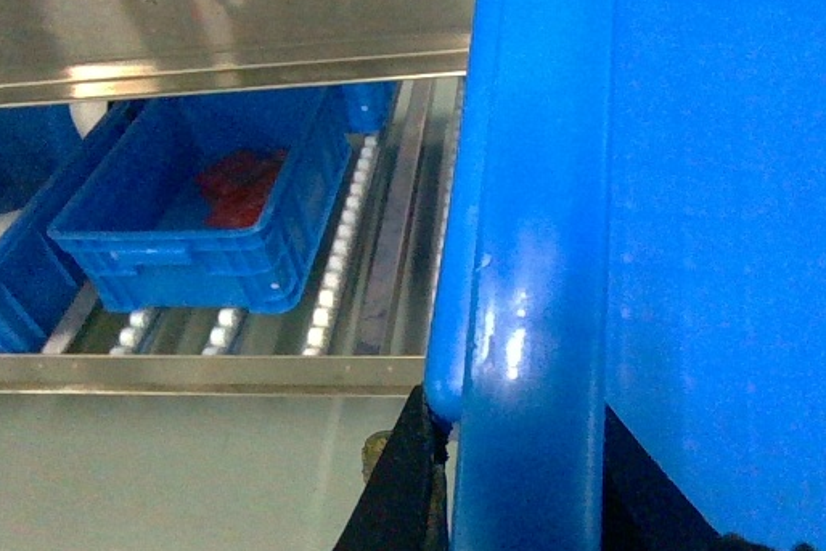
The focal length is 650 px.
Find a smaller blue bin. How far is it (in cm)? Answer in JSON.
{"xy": [214, 265], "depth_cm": 88.0}
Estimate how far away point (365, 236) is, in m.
1.025
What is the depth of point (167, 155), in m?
1.116
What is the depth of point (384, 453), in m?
0.079
